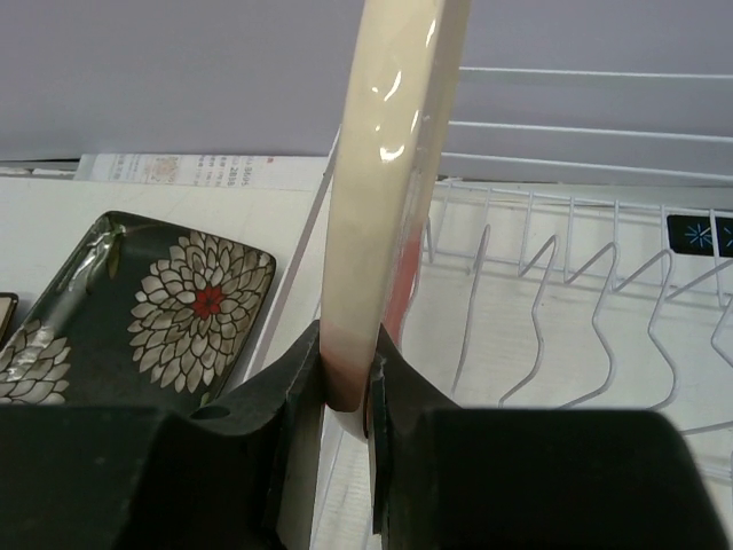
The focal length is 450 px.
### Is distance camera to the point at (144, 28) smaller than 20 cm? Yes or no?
No

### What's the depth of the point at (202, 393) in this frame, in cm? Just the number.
32

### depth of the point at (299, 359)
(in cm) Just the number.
11

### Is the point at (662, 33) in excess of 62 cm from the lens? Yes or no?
No

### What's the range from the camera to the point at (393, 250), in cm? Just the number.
9

